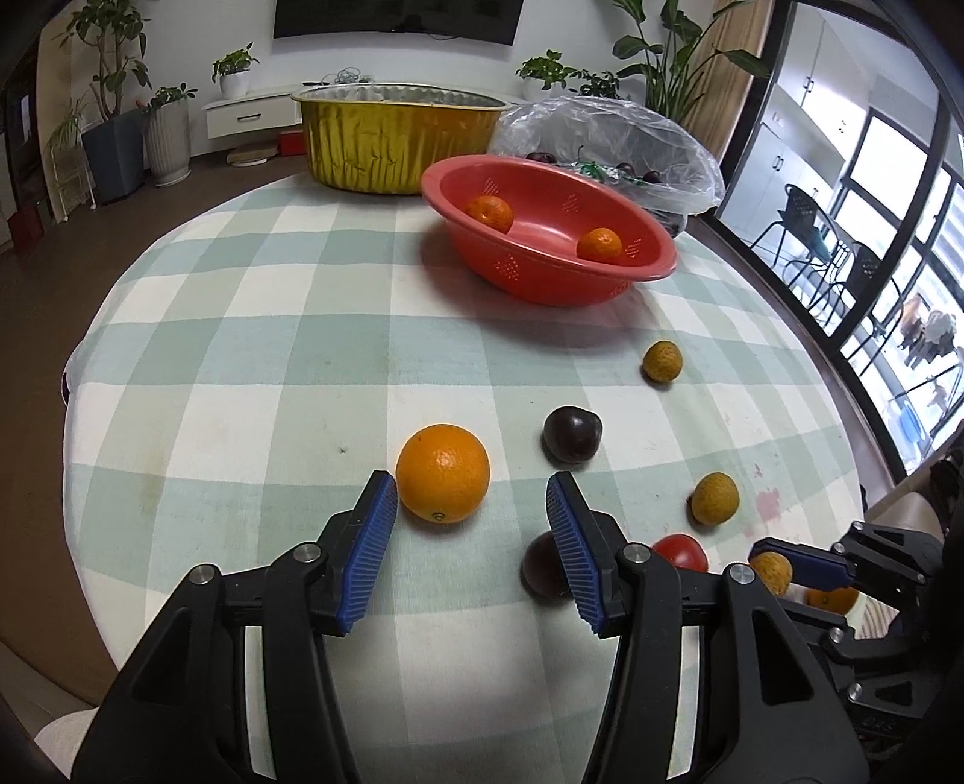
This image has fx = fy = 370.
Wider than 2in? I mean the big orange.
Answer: No
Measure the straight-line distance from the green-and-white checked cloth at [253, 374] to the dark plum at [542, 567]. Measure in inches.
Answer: 6.5in
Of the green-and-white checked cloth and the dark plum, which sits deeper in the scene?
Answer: The green-and-white checked cloth
